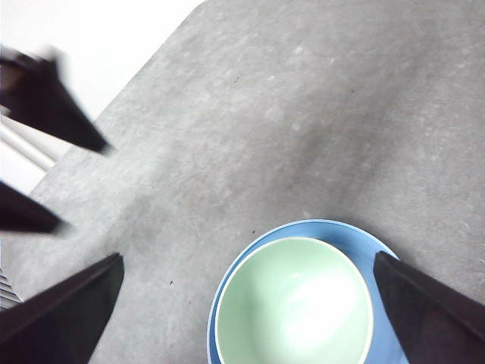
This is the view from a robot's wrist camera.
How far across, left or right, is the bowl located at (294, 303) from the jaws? 4.5 cm to the right.
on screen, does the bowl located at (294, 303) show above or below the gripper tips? Below.
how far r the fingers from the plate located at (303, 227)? 24.8 cm.
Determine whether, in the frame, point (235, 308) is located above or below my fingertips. Below.
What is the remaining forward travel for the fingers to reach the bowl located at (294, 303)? 16.9 cm.
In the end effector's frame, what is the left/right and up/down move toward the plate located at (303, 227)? 5.8 cm to the right; 10.6 cm down.
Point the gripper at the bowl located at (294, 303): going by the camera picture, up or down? Down.
